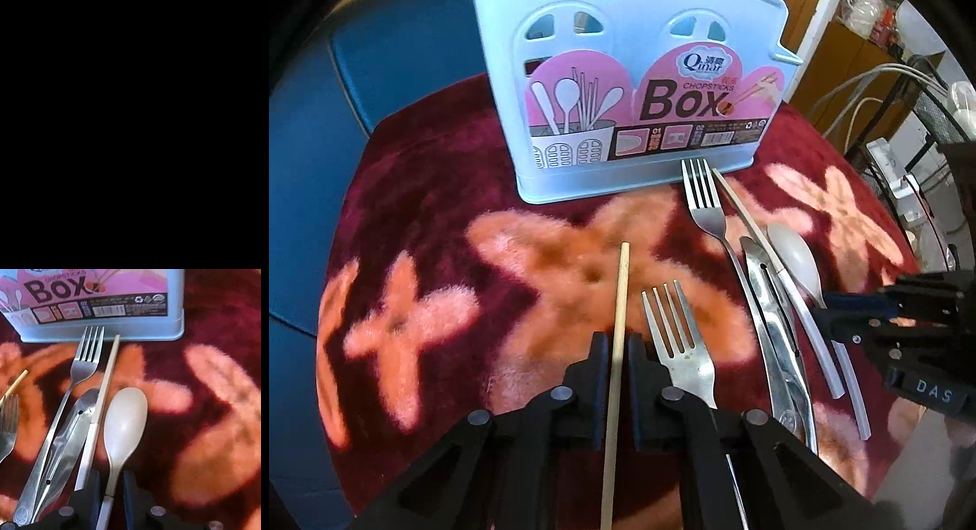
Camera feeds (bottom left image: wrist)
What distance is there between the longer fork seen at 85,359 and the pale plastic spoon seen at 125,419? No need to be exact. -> 3 inches
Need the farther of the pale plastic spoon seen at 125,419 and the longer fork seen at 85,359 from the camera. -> the longer fork
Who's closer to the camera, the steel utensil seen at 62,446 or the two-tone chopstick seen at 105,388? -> the steel utensil
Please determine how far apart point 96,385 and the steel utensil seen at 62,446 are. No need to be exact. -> 2 inches
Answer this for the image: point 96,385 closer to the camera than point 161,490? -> nope
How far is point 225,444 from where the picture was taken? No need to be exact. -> 5 inches
